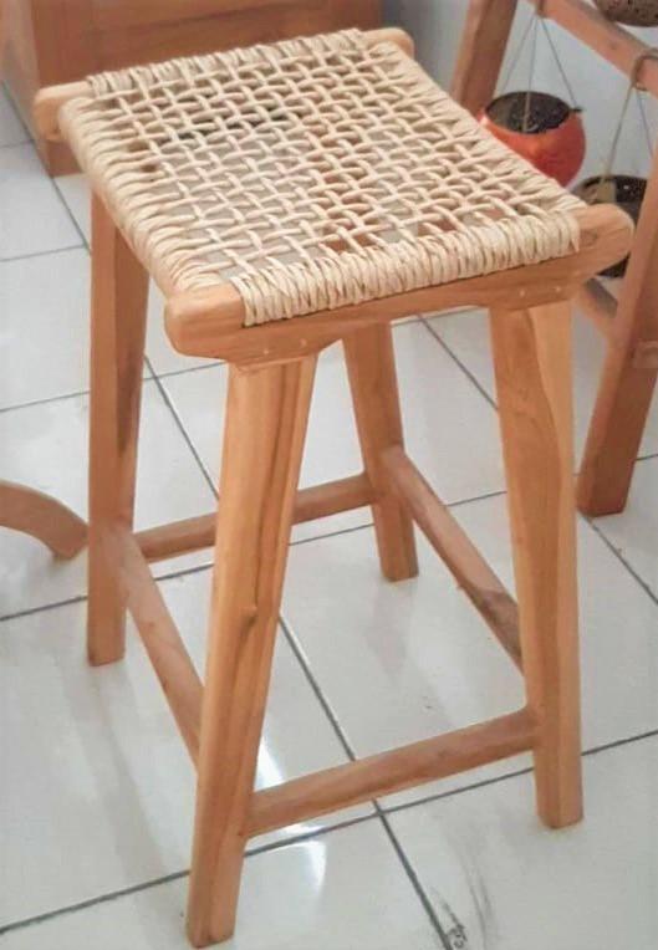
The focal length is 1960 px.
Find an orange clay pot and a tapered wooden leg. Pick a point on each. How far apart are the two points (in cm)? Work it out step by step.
Orange clay pot: pixel (540, 133), depth ≈ 224.7 cm
Tapered wooden leg: pixel (243, 624), depth ≈ 158.4 cm
Gap in the image plane ≈ 60.0 cm
Depth gap = 224.7 - 158.4 = 66.3 cm
Straight-line distance = √(gap in the image plane² + depth gap²) = √(60.0² + 66.3²) = 89.4 cm
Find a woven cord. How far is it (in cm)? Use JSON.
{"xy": [310, 175], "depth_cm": 159.9}
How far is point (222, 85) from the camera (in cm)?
171.6
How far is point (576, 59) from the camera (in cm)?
256.7
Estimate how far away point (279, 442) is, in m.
1.516
